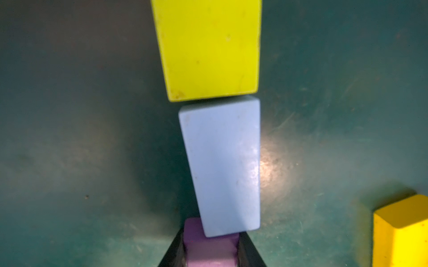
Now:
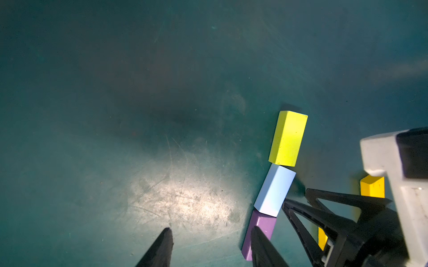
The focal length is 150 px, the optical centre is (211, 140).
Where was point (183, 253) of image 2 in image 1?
out of view
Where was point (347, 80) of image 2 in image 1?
out of view
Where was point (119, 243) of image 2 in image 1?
out of view
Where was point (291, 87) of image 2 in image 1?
out of view
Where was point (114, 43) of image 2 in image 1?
out of view
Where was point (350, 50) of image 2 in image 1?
out of view
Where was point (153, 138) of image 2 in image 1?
out of view
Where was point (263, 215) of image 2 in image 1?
[201, 244]
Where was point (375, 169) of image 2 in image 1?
moved
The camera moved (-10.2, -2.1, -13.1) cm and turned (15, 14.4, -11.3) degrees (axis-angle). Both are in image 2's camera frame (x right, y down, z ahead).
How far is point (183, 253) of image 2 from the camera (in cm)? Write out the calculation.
Same point in image 1: out of view, so can't triangulate
Depth by eye ~ 18.5 cm
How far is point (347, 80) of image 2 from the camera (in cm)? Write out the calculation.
Same point in image 1: out of view, so can't triangulate
Depth by eye ~ 19.6 cm
